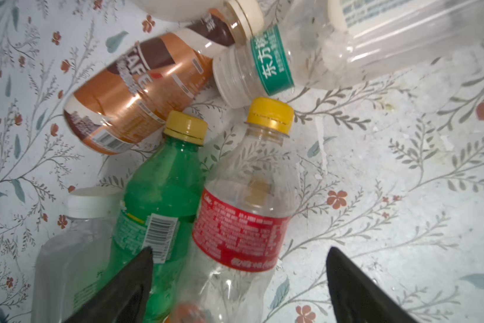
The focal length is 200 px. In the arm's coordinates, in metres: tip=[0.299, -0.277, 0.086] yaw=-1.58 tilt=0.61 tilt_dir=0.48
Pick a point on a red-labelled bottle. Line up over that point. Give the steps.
Red-labelled bottle: pixel (243, 232)
Where the gripper would land: (245, 248)
Gap right in the picture ≈ -0.001 m
Gap up in the picture ≈ 0.008 m
Picture right, in the arm's axes = (cos(yaw), sin(yaw)) = (cos(-1.58), sin(-1.58)) = (-0.009, -1.000)
Picture up, in the arm's axes = (-sin(yaw), cos(yaw)) = (1.000, -0.009)
Move = gap right × picture right + gap up × picture up = -0.001 × (-0.009, -1.000) + 0.008 × (1.000, -0.009) = (0.008, 0.001) m
New position = tip + move = (0.299, -0.277) + (0.008, 0.001) = (0.307, -0.276) m
Length of the move = √(0.008² + 0.001²) = 0.008 m
Lined up before the move (within 0.02 m)? 0.008 < 0.02, so yes
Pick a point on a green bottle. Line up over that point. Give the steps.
Green bottle: pixel (157, 202)
Where the gripper would land: (245, 248)
Gap right in the picture ≈ -0.060 m
Gap up in the picture ≈ 0.018 m
Picture right, in the arm's axes = (cos(yaw), sin(yaw)) = (cos(-1.58), sin(-1.58)) = (-0.009, -1.000)
Picture up, in the arm's axes = (-sin(yaw), cos(yaw)) = (1.000, -0.009)
Move = gap right × picture right + gap up × picture up = -0.060 × (-0.009, -1.000) + 0.018 × (1.000, -0.009) = (0.019, 0.060) m
New position = tip + move = (0.299, -0.277) + (0.019, 0.060) = (0.318, -0.217) m
Length of the move = √(0.019² + 0.060²) = 0.063 m
Lined up before the move (within 0.02 m)? 0.063 ≥ 0.02, so no
